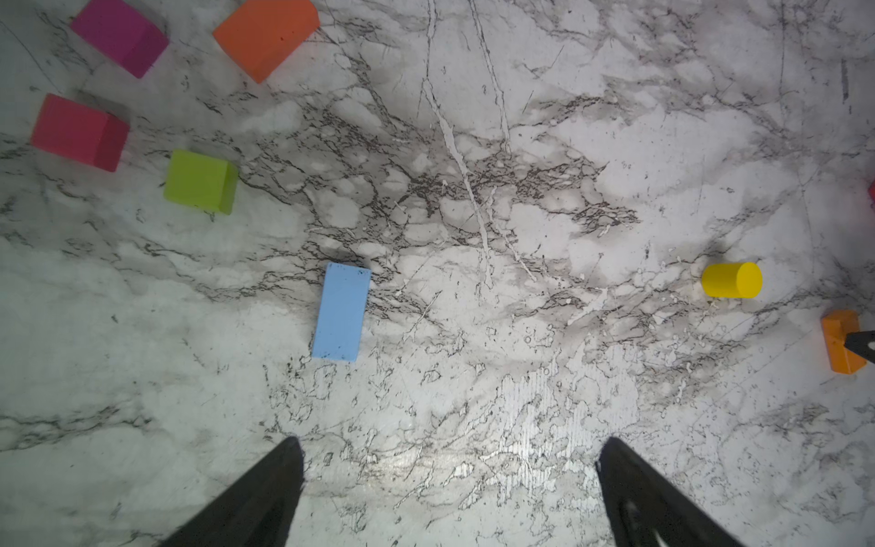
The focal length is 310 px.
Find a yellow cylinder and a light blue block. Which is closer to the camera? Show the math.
Yellow cylinder: at (732, 281), depth ~ 26.9 cm
Light blue block: at (342, 312), depth ~ 20.7 cm
Comparison: 20.7 < 26.9
Answer: light blue block
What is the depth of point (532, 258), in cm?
25.4
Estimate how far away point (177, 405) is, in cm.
19.7
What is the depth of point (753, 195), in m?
0.310
